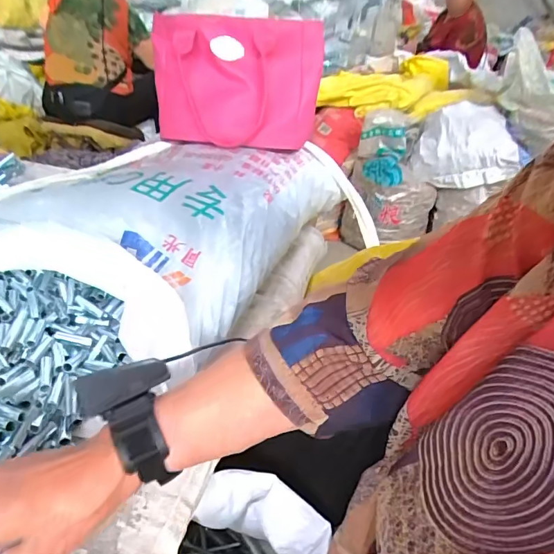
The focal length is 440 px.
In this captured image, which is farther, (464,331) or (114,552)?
(114,552)

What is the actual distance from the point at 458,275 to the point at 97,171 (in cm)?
63.2

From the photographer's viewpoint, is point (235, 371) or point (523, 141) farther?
point (523, 141)

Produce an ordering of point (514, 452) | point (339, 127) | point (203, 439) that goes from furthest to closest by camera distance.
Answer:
1. point (339, 127)
2. point (203, 439)
3. point (514, 452)

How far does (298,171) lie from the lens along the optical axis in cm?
78.2

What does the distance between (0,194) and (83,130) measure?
4.668 ft

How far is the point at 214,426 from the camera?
33.9 centimetres

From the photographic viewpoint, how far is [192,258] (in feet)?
1.797

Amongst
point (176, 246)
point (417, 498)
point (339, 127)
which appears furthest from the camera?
point (339, 127)

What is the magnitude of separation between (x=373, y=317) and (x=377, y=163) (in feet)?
5.117

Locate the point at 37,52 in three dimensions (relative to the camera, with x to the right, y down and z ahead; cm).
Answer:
(-123.7, -115.3, 233.3)

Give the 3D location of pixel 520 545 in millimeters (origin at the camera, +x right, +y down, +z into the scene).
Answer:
(115, 128, 207)

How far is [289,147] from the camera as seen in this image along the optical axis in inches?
29.80

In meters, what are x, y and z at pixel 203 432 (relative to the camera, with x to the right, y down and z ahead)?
(-0.057, 0.121, 0.336)

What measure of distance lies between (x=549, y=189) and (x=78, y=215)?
536mm

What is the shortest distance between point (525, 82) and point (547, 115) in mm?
141

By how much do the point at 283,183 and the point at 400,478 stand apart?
514 mm

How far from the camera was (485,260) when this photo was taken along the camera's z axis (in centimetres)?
25.8

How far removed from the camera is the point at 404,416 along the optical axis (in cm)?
33.0

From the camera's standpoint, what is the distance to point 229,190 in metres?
0.637

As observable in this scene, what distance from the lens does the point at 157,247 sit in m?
0.544

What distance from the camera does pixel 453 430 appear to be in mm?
262

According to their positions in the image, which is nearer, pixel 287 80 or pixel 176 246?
pixel 176 246
